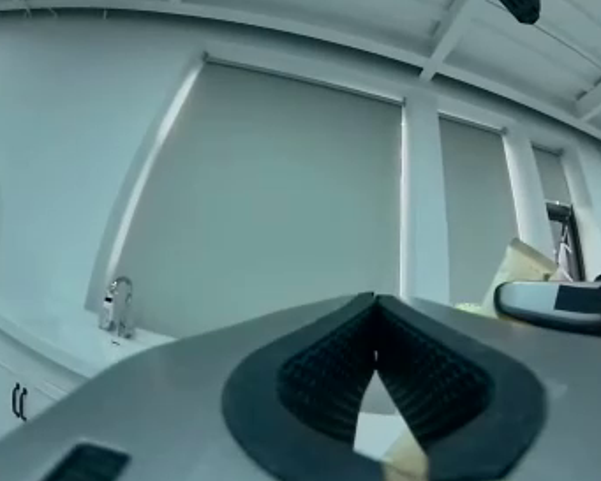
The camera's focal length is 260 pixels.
pixel (485, 175) depth:
1.64 metres
measured depth of pixel (378, 254):
1.50 metres
camera range to pixel (175, 201):
1.48 metres
pixel (175, 201) to pixel (205, 80) dist:
0.87 metres
